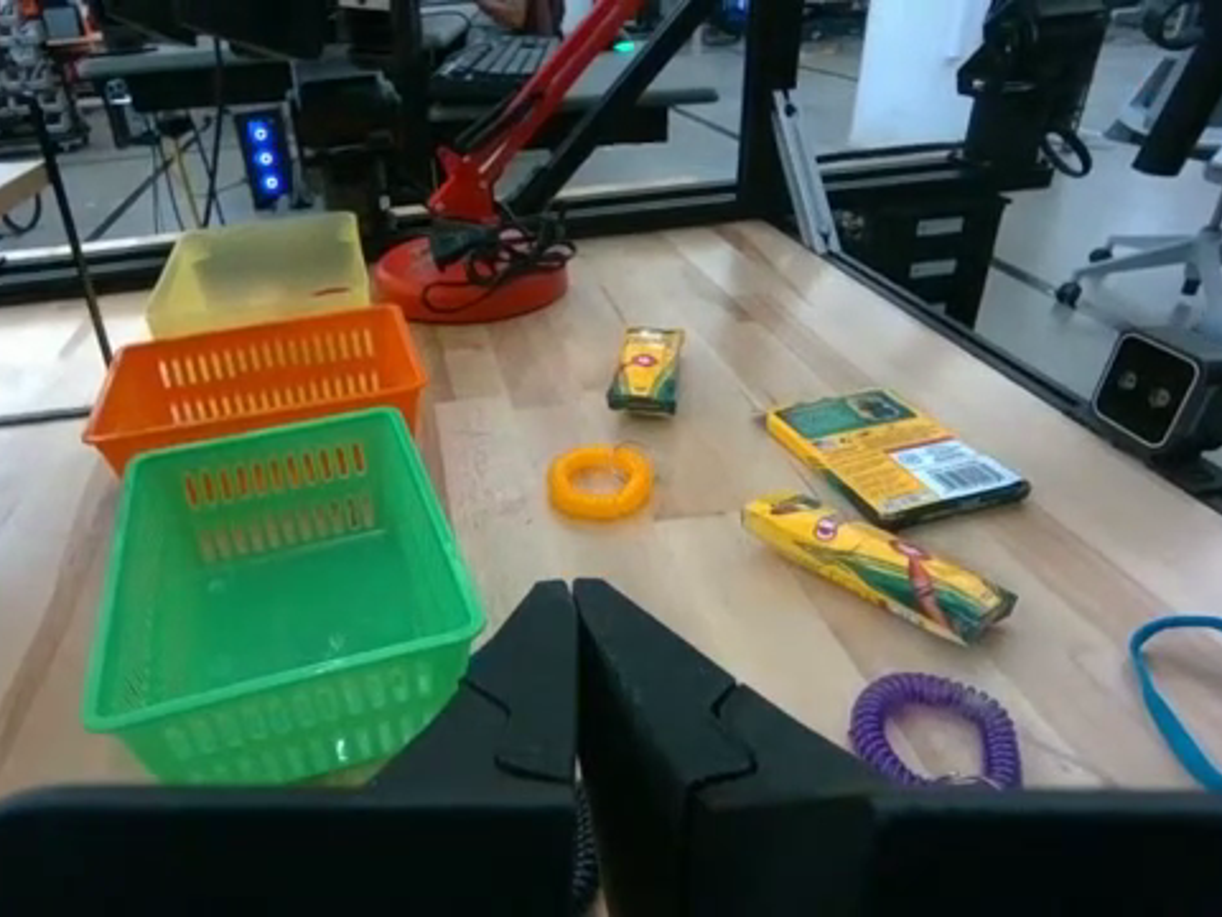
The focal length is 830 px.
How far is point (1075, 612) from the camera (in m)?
0.302
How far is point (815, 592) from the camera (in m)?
0.320
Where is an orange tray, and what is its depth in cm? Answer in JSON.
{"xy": [204, 385], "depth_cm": 45.2}
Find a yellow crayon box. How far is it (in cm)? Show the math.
Location: (879, 564)
Edge pixels: (751, 502), (995, 624)
Size in pixels = √((995 - 751)² + (624 - 502)²) = 273 px
True size ≈ 9.6 cm
Depth = focal length · true size / size in pixels = 830 · 9.6 / 273 = 29.2 cm
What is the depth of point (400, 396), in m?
0.374
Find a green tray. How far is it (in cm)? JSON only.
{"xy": [291, 625], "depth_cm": 32.7}
